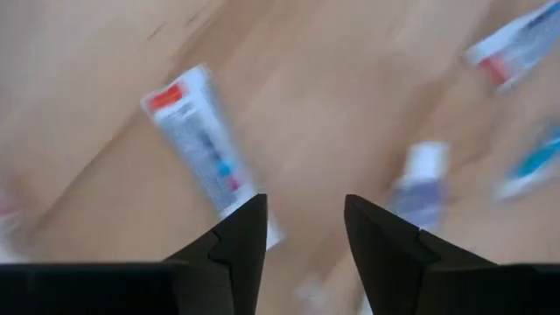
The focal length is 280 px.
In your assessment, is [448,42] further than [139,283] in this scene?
Yes

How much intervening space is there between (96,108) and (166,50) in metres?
0.05

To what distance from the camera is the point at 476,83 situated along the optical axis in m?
0.18

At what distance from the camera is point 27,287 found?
0.04 metres

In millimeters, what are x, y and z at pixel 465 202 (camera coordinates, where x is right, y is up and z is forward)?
(113, -26, 173)

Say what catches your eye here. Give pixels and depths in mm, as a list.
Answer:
- white tube (205, 148): 140 mm

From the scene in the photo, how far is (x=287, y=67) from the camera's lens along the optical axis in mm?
168

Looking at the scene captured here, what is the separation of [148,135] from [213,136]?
39 millimetres

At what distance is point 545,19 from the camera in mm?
182

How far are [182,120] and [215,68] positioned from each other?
38mm

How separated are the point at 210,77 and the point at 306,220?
0.319ft

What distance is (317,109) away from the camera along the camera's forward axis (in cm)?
16.7

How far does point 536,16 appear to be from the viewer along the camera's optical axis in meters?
0.18

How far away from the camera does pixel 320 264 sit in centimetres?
15.6

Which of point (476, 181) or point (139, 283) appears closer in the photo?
point (139, 283)

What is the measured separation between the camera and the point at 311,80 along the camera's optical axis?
0.554 feet

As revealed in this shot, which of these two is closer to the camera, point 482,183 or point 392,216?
point 392,216

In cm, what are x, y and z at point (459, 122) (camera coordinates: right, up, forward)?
(11.4, 2.4, 18.0)
